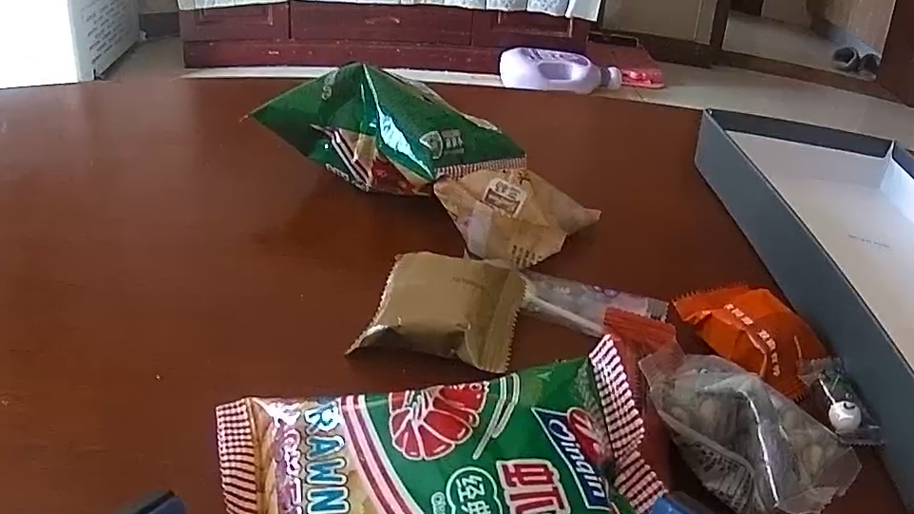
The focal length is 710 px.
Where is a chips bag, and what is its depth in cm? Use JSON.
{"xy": [745, 326], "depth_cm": 29.4}
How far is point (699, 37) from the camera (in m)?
2.210
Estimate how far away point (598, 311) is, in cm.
32.4
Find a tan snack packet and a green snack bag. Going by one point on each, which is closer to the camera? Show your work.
Tan snack packet: pixel (445, 305), depth ≈ 29.4 cm
Green snack bag: pixel (386, 133), depth ≈ 37.1 cm
Compare the depths: 29.4 < 37.1
Closer: tan snack packet
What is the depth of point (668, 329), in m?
0.312
